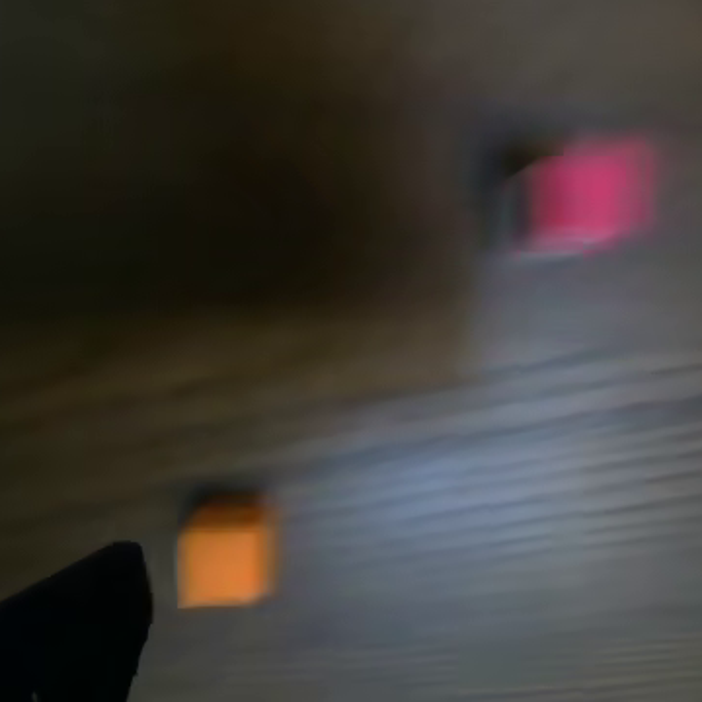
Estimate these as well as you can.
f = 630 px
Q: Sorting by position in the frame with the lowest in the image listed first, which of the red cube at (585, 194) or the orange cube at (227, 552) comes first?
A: The orange cube.
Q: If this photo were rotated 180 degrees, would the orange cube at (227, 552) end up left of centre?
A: No.
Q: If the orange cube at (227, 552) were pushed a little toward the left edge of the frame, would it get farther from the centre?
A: Yes.
